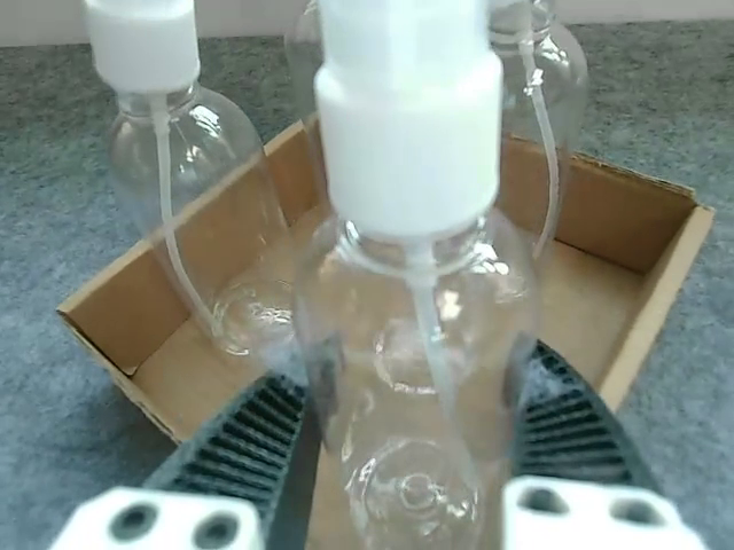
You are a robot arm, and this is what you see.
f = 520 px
Q1. Camera distance of the point at <124, 421>, in cm?
A1. Approximately 18.2 cm

Q2. Camera distance of the point at <546, 403>, in cm?
A2. Approximately 9.0 cm

Q3. Camera distance of the point at <187, 57>, in cm?
A3. Approximately 11.5 cm

Q4. Camera distance of the point at <700, 42>, in cm?
A4. Approximately 29.2 cm

